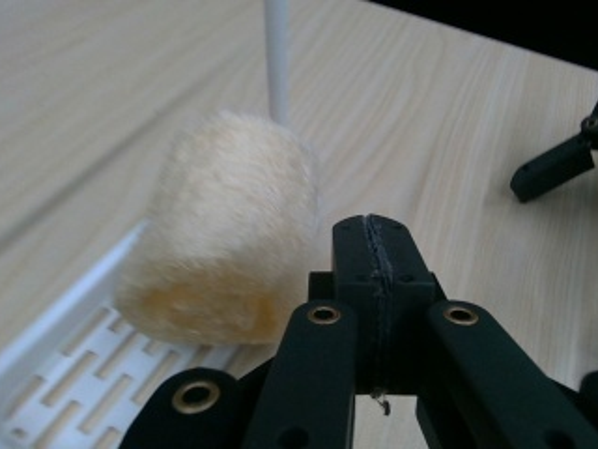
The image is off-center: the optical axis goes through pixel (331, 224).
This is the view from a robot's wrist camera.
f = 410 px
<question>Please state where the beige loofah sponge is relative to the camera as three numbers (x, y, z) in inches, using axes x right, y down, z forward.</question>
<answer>(-1.4, 0.6, 4.8)</answer>
